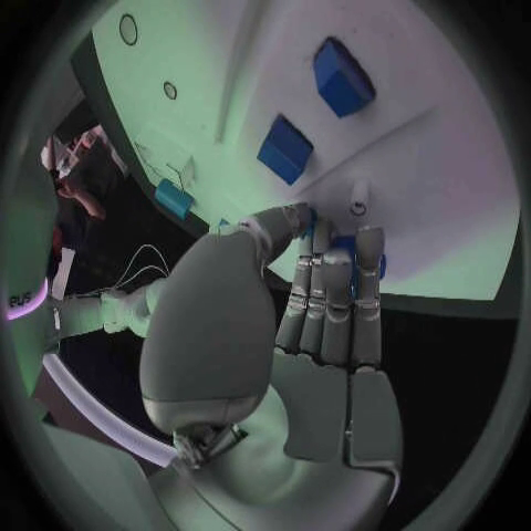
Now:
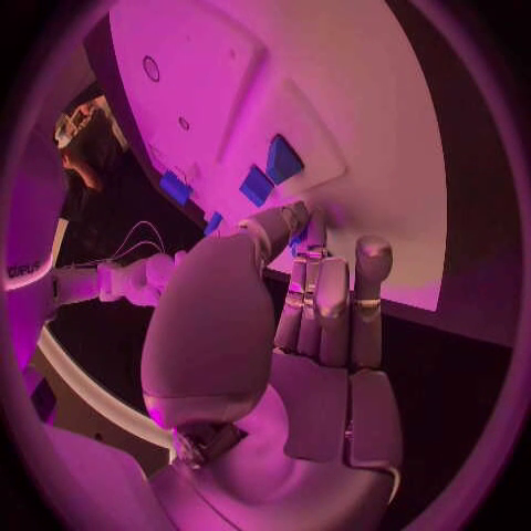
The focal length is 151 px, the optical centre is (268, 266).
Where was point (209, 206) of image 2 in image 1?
[213, 213]
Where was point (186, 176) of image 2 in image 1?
[181, 174]
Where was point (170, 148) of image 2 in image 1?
[159, 141]
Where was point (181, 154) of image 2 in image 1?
[173, 146]
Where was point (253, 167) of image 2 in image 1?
[280, 120]
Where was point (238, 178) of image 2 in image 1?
[249, 157]
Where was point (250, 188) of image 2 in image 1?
[277, 147]
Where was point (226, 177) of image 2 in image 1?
[231, 162]
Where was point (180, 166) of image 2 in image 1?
[172, 161]
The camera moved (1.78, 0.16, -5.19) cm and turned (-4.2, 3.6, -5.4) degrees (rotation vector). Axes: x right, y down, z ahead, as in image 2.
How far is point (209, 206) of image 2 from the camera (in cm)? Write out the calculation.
In image 1: (213, 213)
Lens distortion: too large to triangulate
Depth by eye ≈ 25.7 cm
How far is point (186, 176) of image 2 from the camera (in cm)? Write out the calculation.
In image 1: (181, 174)
Lens distortion: too large to triangulate
Depth by eye ≈ 16.5 cm
